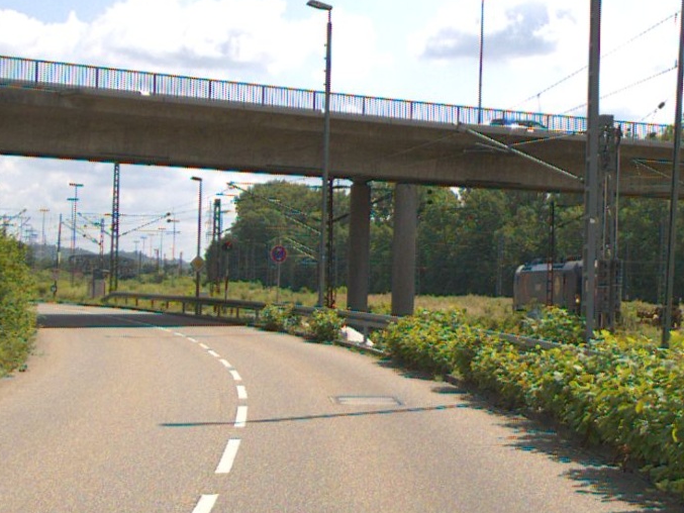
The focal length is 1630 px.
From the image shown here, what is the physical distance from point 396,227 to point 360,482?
5911 centimetres

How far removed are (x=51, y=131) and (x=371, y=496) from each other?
5129 cm

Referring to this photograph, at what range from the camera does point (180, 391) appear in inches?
959

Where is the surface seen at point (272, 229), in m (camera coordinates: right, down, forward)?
(-2.48, -0.92, 58.78)

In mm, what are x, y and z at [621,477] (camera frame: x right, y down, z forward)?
(2308, 1734, 13291)

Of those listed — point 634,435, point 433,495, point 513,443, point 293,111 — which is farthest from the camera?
point 293,111

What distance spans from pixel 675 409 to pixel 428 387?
13631 mm

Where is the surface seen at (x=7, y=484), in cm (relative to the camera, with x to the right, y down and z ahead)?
(-260, 170, 1291)

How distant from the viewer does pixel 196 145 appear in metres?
65.4

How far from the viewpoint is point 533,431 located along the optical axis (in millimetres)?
17595

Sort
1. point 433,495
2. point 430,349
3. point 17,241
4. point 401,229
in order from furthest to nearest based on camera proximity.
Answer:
point 401,229
point 17,241
point 430,349
point 433,495

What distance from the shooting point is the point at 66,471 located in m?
13.9

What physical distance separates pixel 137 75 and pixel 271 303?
10245mm

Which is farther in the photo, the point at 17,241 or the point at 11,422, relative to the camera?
the point at 17,241

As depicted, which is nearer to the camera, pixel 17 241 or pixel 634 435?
pixel 634 435

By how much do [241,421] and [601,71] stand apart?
26.5 ft

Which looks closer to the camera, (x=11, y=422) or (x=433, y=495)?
(x=433, y=495)

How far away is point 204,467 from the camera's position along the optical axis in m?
14.2

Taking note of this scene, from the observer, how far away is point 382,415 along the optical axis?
1958 centimetres

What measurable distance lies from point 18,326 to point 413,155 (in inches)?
1573

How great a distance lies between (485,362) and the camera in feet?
74.4

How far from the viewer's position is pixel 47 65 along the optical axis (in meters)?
58.4

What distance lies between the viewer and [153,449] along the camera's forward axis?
1576 centimetres
